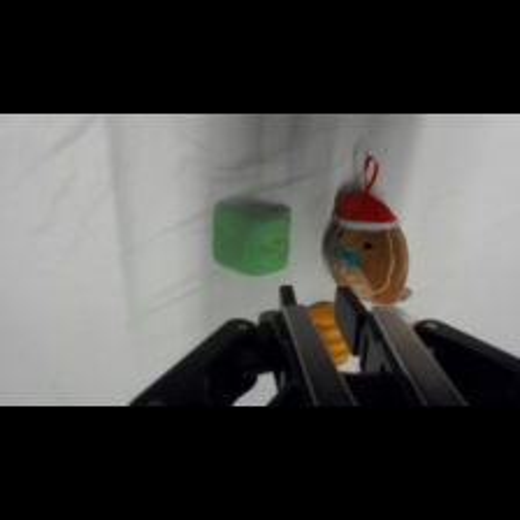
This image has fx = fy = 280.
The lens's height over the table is 37 cm.
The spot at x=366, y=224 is 6 cm above the table.
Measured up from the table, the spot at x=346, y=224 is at 5 cm.
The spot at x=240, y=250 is 3 cm above the table.
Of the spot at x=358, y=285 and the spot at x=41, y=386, the spot at x=358, y=285 is higher.
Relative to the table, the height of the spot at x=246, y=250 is 4 cm.
